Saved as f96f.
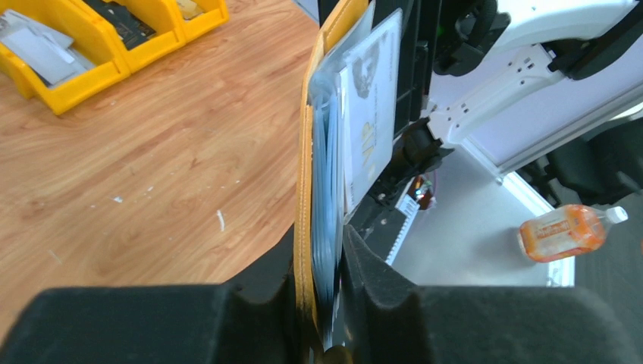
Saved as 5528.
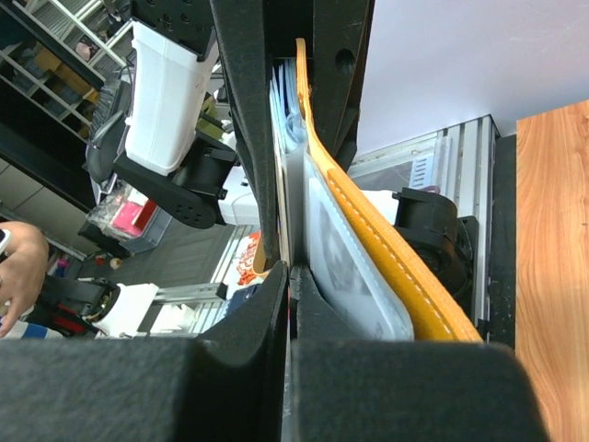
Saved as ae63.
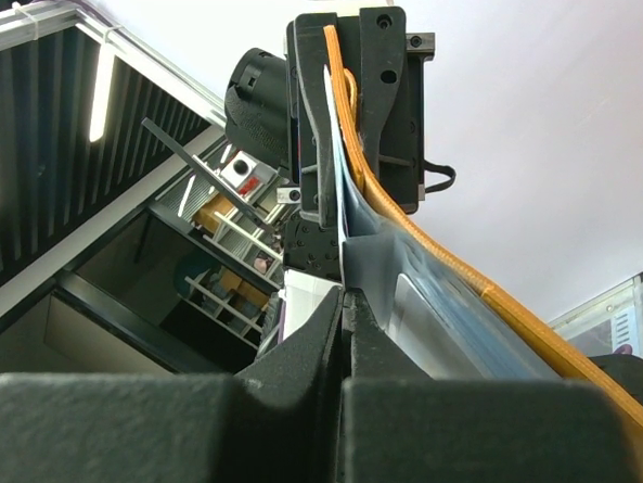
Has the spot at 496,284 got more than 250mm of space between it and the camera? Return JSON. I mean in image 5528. {"result": true}
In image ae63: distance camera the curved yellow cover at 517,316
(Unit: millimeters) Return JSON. {"result_mm": 108}
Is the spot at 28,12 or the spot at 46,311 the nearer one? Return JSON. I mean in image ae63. {"result": "spot at 28,12"}
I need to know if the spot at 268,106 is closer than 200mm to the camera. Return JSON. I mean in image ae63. {"result": false}
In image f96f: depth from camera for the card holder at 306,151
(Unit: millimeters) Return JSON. {"result_mm": 101}
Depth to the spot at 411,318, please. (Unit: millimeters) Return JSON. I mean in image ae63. {"result_mm": 138}
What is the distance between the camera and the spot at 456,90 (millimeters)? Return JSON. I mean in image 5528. {"result_mm": 621}
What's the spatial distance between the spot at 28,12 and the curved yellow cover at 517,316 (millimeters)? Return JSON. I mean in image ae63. {"result_mm": 801}
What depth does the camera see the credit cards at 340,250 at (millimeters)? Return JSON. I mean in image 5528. {"result_mm": 102}
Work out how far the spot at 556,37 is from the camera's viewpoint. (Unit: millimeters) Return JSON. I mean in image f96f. {"result_mm": 360}
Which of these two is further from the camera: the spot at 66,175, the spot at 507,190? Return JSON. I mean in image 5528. {"result": "spot at 66,175"}
